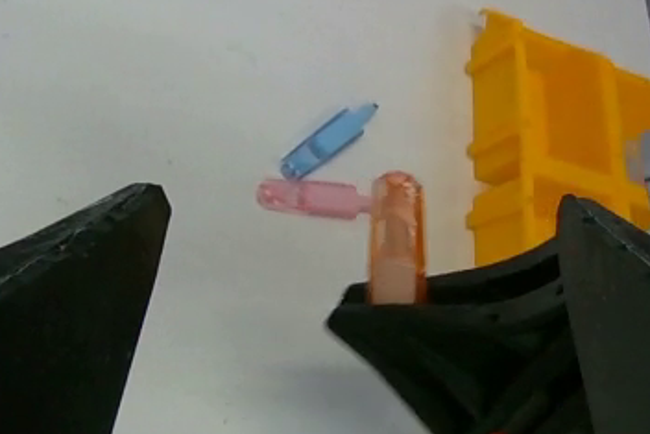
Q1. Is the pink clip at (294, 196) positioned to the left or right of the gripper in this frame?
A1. left

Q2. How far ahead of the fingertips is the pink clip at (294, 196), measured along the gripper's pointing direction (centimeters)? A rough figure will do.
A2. 23

